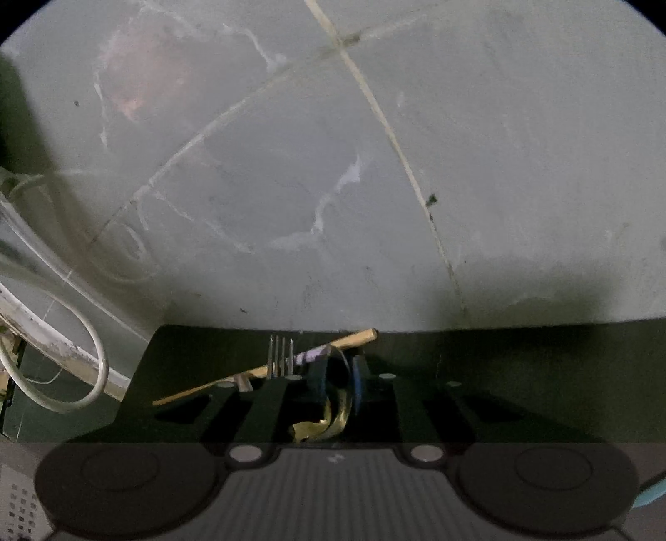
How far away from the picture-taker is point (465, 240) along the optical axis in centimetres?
10.6

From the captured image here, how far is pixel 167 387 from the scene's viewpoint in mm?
268

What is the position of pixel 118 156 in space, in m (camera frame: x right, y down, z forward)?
(-0.111, -0.067, 0.117)

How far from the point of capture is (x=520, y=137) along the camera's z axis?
0.067 meters

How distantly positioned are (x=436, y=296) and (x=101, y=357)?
544mm

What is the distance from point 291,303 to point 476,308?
108mm

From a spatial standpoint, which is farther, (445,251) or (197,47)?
(445,251)

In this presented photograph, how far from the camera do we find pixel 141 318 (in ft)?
1.278

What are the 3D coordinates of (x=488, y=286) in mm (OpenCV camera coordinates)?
(66, 0, 123)

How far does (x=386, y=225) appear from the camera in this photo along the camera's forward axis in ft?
0.372

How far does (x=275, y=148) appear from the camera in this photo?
3.82 inches

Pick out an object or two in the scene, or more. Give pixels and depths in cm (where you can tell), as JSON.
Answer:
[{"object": "brass-coloured utensil", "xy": [329, 420]}, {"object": "wooden chopstick", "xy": [355, 339], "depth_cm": 18.7}]

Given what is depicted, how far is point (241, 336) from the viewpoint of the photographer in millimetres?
255

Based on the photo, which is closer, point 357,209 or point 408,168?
point 408,168

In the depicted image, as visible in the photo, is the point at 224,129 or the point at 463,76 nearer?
the point at 463,76

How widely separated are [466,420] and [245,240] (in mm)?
125

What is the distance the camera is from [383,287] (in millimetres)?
148
